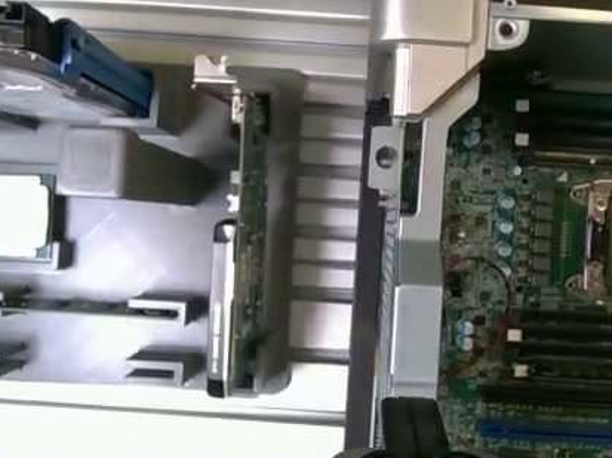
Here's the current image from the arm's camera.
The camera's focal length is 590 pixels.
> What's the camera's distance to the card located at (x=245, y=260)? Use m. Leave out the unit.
0.316
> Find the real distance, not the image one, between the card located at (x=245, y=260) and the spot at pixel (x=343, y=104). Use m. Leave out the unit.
0.128
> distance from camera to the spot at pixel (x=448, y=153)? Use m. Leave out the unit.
0.351
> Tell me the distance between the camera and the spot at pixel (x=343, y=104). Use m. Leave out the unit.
0.377
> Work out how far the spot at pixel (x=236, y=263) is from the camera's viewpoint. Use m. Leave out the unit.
0.302
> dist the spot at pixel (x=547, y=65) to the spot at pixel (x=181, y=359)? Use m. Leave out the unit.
0.272
